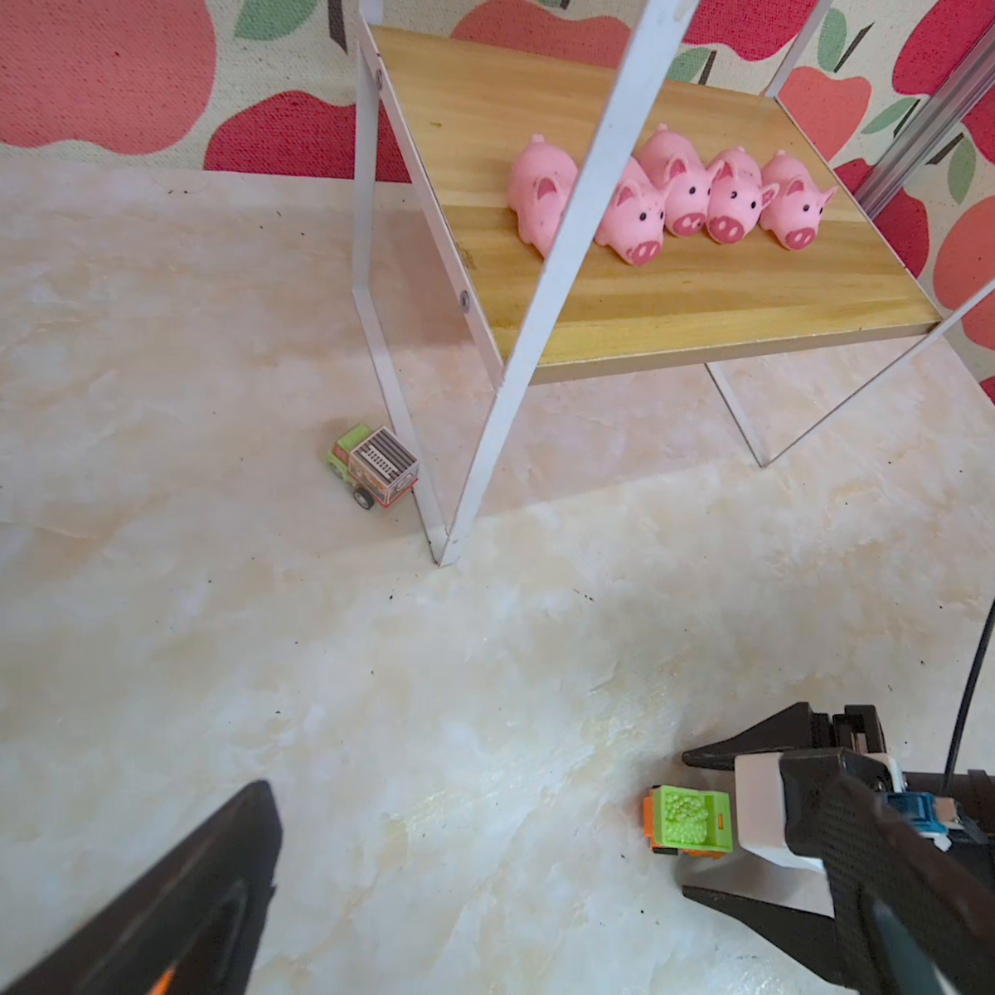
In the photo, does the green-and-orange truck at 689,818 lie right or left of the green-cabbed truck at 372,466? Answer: Right.
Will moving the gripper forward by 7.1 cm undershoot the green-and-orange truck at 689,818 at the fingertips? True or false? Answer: True.
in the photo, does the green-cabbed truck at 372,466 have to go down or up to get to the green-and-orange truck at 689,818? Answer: Down.
